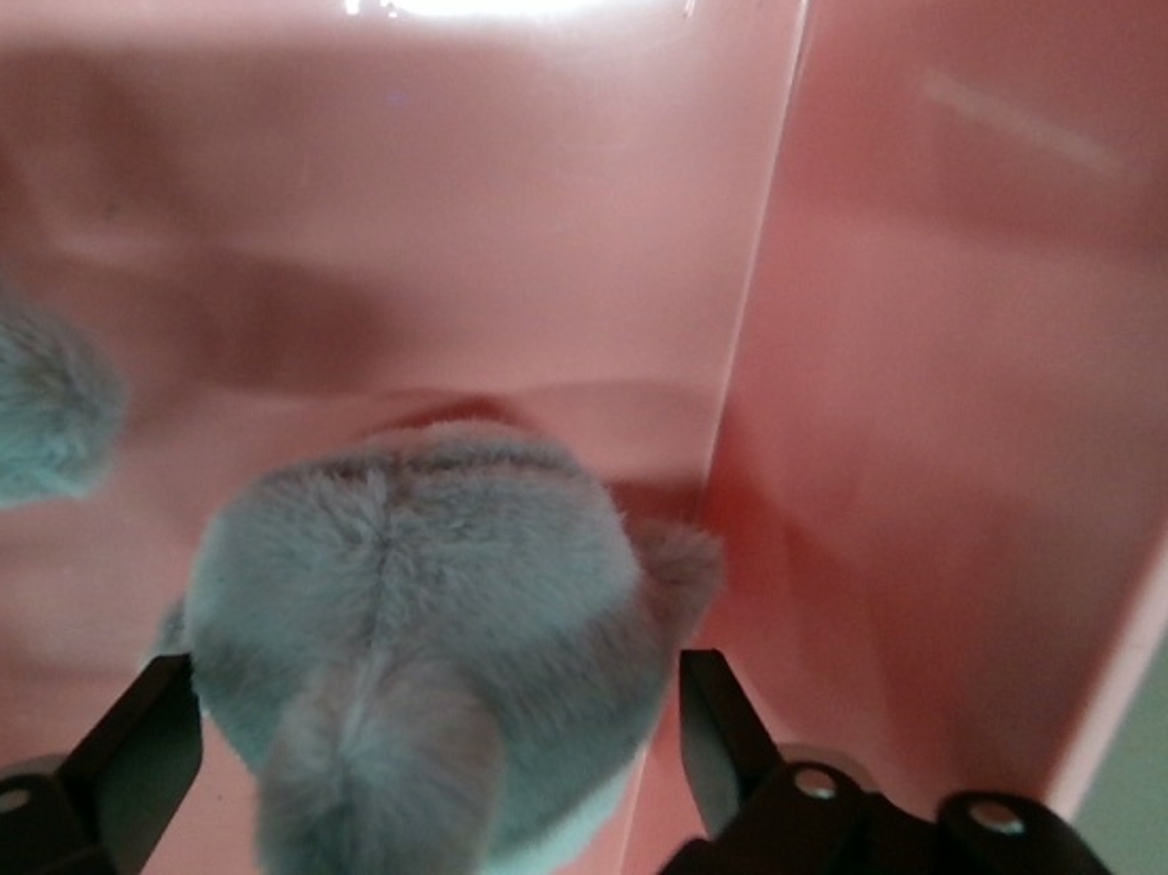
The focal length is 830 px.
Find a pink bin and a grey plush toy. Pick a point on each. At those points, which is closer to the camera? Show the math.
Pink bin: at (746, 173), depth ≈ 16.0 cm
Grey plush toy: at (425, 621), depth ≈ 12.3 cm
Compare the depths: 12.3 < 16.0
Closer to the camera: grey plush toy
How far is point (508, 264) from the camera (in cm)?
16.5
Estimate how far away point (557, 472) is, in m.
0.14
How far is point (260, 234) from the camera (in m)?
0.16
